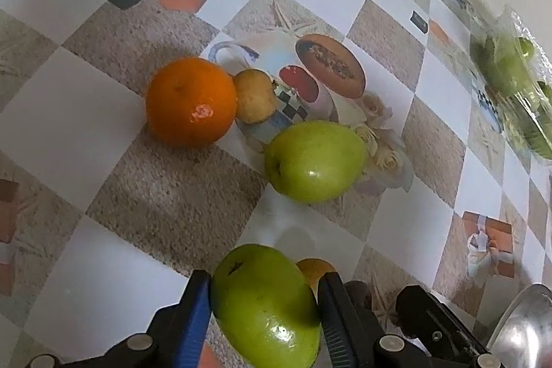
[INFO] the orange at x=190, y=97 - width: 38 millimeters
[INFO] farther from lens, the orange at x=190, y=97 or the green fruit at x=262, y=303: the orange
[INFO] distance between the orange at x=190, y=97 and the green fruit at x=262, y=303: 82 millimeters
